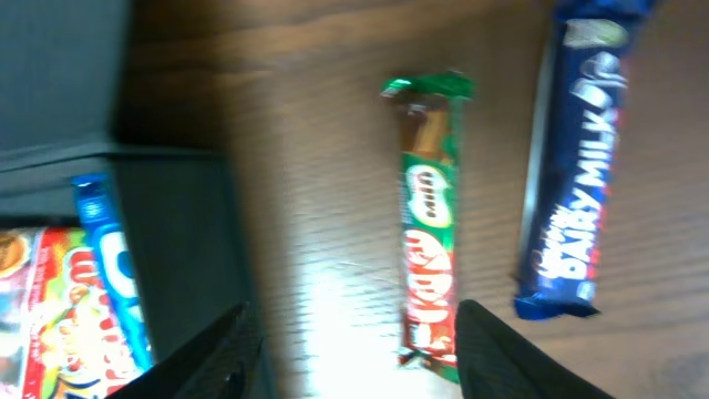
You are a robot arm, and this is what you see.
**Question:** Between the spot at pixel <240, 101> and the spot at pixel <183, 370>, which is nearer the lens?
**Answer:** the spot at pixel <183, 370>

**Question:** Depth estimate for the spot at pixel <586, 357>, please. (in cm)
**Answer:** approx. 18.3 centimetres

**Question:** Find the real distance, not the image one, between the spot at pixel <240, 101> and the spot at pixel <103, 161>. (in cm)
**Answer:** approx. 8.6 centimetres

